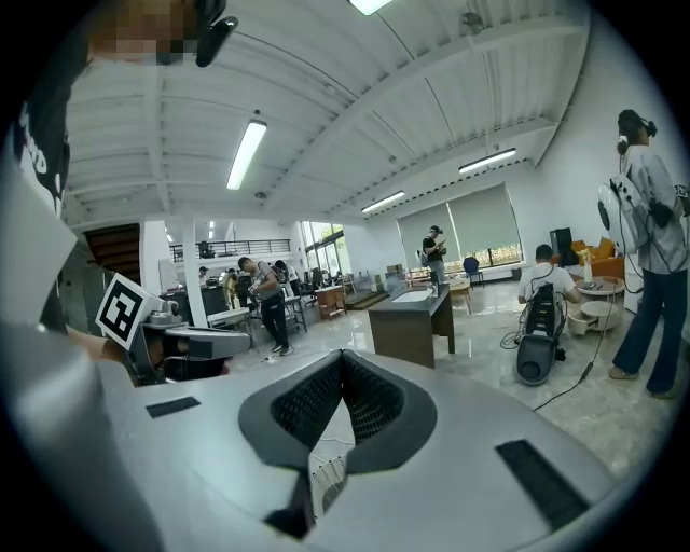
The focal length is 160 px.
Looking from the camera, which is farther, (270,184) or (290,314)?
(290,314)

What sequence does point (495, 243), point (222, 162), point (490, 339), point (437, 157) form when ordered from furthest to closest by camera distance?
point (495, 243) → point (437, 157) → point (222, 162) → point (490, 339)

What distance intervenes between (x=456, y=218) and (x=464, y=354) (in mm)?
3992

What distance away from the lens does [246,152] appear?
137.2 cm

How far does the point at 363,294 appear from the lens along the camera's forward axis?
5.393 m

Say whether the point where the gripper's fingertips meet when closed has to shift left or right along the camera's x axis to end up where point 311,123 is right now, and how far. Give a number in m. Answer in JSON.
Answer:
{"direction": "left", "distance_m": 0.424}

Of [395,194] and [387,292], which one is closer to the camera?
[395,194]

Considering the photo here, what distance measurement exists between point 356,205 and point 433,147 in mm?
2200

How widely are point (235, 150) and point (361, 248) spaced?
15.112 ft

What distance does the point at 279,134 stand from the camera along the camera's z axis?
157.7cm

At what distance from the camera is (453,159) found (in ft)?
7.428

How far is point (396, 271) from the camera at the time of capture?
5.088 metres

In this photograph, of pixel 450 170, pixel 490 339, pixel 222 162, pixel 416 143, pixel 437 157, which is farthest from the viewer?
pixel 450 170

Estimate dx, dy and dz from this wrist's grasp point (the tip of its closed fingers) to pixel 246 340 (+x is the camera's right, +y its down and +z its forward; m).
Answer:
(-0.117, 0.030, 0.069)

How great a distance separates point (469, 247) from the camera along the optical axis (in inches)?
152.55

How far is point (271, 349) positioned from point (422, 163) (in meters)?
4.437

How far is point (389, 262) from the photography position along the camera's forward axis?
5.208 meters

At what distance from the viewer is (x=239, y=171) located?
1.630 m

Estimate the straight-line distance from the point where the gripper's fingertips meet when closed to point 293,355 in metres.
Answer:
2.572

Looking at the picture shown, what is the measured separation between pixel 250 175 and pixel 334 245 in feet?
11.441

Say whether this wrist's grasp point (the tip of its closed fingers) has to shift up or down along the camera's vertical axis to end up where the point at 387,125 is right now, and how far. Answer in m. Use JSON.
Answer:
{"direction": "up", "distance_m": 2.083}

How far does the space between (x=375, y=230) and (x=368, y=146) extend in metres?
3.254

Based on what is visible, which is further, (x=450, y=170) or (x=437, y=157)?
(x=450, y=170)

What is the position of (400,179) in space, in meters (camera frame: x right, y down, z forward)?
(1.122, -1.964, 3.033)

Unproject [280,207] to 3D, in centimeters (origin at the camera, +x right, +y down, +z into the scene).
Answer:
(-153.4, -154.3, 350.0)

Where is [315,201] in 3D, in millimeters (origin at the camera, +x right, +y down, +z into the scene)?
(-744, -1728, 3654)

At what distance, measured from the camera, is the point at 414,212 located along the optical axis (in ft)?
15.006
